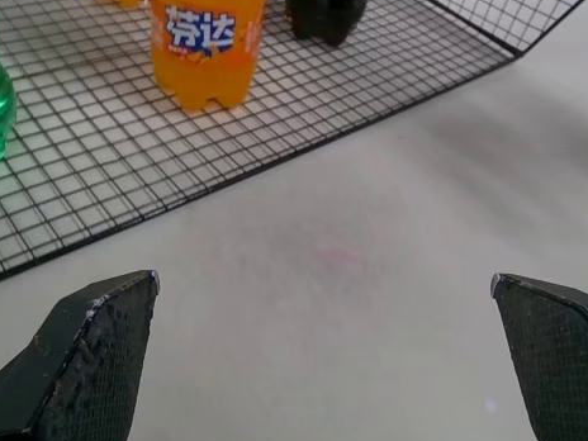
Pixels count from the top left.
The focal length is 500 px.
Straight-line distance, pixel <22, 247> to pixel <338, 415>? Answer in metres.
Just about 0.152 m.
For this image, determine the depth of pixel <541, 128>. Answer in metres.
Estimated at 0.359 m.
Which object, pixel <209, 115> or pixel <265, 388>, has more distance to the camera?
Pixel <209, 115> lies farther out.
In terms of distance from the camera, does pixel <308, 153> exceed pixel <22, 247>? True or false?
True
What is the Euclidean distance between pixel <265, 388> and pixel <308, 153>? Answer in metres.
My estimate is 0.146 m.
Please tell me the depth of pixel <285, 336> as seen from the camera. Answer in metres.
0.208 m from the camera.
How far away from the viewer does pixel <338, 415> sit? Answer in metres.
It's 0.189 m away.
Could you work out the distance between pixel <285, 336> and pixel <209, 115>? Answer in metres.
roughly 0.151 m
